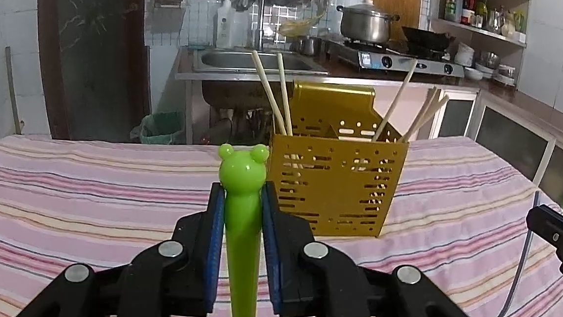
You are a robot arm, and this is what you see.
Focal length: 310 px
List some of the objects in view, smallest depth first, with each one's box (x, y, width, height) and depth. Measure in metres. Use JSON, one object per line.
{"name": "gold perforated basket", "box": [268, 84, 140, 153], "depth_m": 0.313}
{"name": "gas stove", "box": [329, 40, 135, 38], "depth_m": 1.227}
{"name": "metal sink", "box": [195, 49, 132, 26], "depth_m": 1.259}
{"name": "black wok", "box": [402, 27, 53, 25], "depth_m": 1.328}
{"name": "green trash bin", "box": [131, 112, 54, 32], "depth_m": 1.524}

